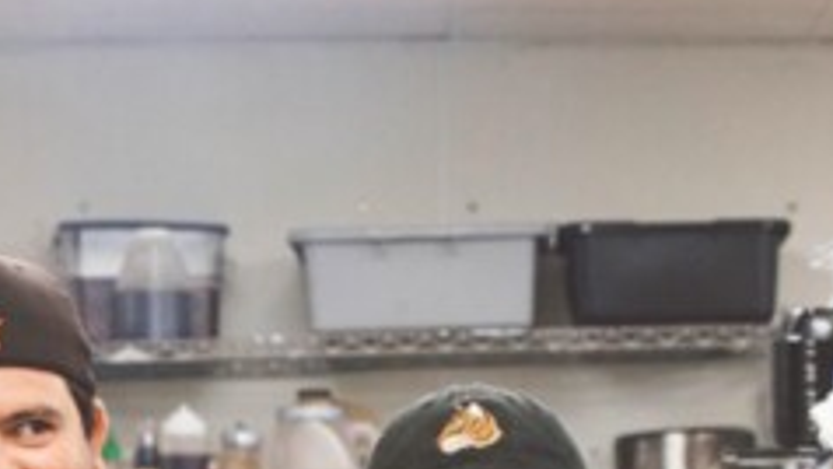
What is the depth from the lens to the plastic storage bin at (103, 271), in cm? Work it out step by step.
Opposite edges: (53, 265), (226, 265)
True size across the view ≈ 38.4 cm
Size in the image = 226 - 53 = 173 px
Focal length ≈ 2780 px
Distance = focal length × true size / size in the image = 2780 × 38.4 / 173 = 617.1 cm
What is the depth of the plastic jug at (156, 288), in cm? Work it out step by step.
Opposite edges: (157, 228), (150, 347)
True size across the view ≈ 26.4 cm
Size in the image = √((157 - 150)² + (347 - 228)²) = 119 px
Distance = focal length × true size / size in the image = 2780 × 26.4 / 119 = 616.7 cm
